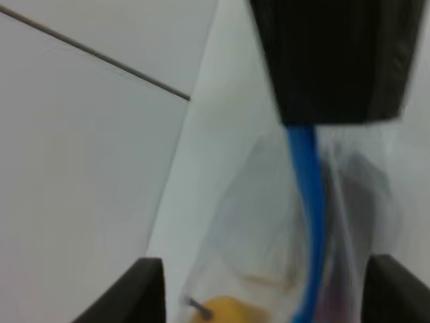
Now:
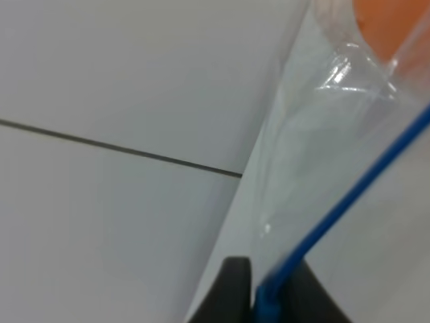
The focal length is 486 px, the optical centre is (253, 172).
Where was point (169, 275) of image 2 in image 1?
out of view
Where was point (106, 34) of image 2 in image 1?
out of view
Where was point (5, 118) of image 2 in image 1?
out of view
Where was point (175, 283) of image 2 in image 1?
out of view
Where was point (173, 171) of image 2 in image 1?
out of view
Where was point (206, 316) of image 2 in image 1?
on the gripper
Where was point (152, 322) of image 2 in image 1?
out of view
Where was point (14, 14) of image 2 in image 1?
out of view
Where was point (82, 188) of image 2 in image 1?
out of view
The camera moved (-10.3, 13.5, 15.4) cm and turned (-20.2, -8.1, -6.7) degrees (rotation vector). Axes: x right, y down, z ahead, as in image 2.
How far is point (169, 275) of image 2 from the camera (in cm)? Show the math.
Same point in image 1: out of view, so can't triangulate
Estimated depth ~ 36.7 cm
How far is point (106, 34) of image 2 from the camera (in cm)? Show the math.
Same point in image 1: out of view, so can't triangulate
Estimated depth ~ 31.1 cm
